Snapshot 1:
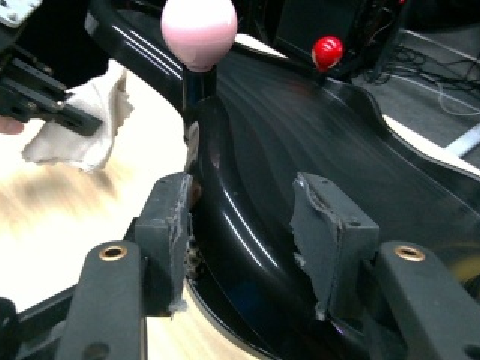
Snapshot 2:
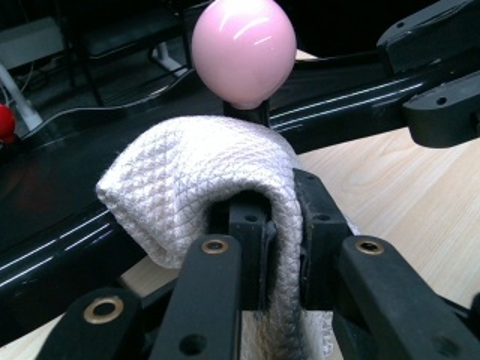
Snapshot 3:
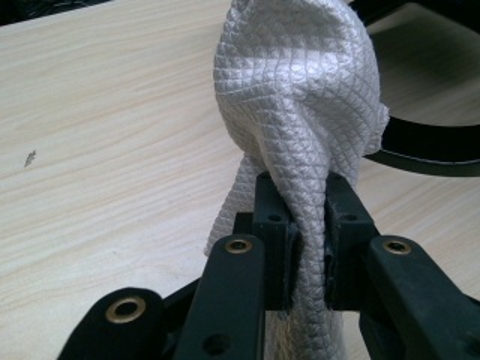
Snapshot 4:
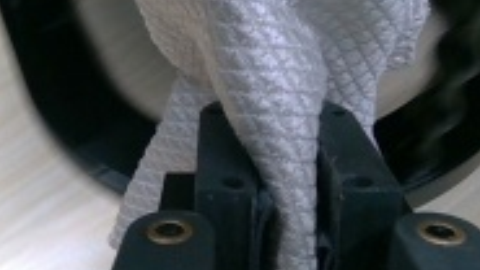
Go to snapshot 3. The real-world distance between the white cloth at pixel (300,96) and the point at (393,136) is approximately 174 millimetres.
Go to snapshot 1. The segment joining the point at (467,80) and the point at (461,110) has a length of 284 millimetres.
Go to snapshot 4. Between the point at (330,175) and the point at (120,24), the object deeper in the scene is the point at (120,24).
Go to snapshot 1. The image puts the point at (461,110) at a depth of 1700 millimetres.
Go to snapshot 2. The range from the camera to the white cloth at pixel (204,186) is 87 millimetres.
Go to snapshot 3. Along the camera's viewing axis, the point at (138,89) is 302 millimetres out.
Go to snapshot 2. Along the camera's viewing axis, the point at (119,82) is 1727 millimetres out.
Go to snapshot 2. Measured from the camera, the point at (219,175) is 85 millimetres away.
